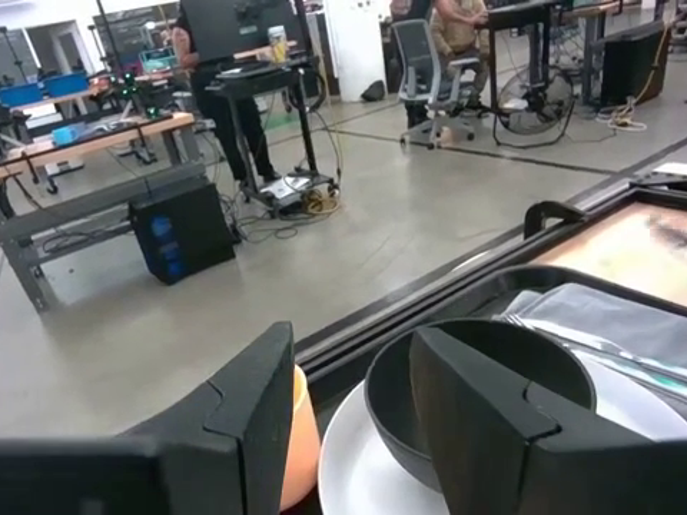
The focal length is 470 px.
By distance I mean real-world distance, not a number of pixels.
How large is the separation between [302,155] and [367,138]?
937 millimetres

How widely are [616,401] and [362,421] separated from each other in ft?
0.649

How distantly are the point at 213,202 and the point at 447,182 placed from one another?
5.378 ft

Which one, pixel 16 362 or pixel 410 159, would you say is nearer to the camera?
pixel 16 362

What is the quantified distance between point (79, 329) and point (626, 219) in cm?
247.2

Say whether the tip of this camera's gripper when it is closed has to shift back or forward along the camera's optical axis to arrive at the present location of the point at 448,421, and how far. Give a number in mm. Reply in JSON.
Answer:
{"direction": "back", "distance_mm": 26}

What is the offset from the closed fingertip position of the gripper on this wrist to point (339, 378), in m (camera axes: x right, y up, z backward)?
(-0.006, -0.096, -0.334)

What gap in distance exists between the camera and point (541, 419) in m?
0.065

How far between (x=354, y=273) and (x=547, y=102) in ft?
8.391

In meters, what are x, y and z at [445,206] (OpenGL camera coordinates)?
(0.636, 0.319, -2.976)

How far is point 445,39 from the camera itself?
393.8cm

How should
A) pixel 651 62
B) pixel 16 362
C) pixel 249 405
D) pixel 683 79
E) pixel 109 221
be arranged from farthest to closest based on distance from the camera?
pixel 683 79
pixel 651 62
pixel 109 221
pixel 16 362
pixel 249 405

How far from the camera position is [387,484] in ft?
1.102

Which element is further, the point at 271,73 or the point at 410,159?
the point at 410,159

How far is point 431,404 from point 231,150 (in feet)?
11.538

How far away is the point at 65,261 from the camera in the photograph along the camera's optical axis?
3.175 m

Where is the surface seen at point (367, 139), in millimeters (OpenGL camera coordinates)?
(224, 1178, -4667)

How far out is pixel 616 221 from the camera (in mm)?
665

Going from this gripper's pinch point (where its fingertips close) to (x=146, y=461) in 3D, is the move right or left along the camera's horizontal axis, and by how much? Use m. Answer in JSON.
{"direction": "left", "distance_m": 0.017}

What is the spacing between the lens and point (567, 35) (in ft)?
13.494

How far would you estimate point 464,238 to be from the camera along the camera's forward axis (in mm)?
2569

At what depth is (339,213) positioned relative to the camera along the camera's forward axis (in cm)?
313.2

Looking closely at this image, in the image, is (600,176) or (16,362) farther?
(600,176)

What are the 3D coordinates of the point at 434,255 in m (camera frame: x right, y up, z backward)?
(0.464, 0.011, -2.443)

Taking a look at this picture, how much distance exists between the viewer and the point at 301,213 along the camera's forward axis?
3.241 m

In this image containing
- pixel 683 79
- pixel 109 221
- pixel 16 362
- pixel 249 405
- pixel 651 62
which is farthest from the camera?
pixel 683 79

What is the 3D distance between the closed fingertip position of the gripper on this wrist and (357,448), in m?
0.284
